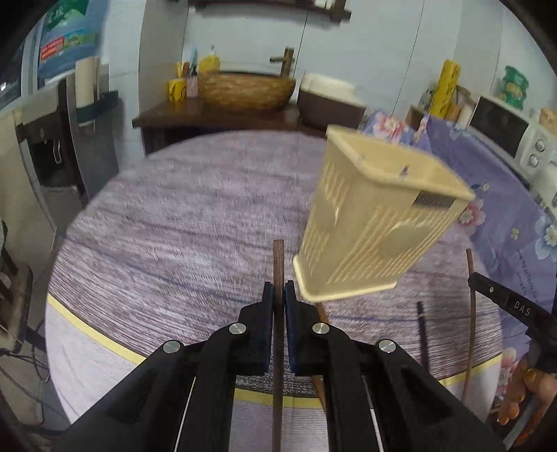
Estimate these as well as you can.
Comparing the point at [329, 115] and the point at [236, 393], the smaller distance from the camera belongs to the point at [236, 393].
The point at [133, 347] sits 14.2 centimetres from the camera.
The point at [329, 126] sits 61.7 centimetres from the camera.
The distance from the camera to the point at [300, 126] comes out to 62.6 centimetres.
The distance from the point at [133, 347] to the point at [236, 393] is 10.2 centimetres.
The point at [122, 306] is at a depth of 16.5 centimetres.
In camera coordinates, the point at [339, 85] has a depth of 50.8 centimetres.
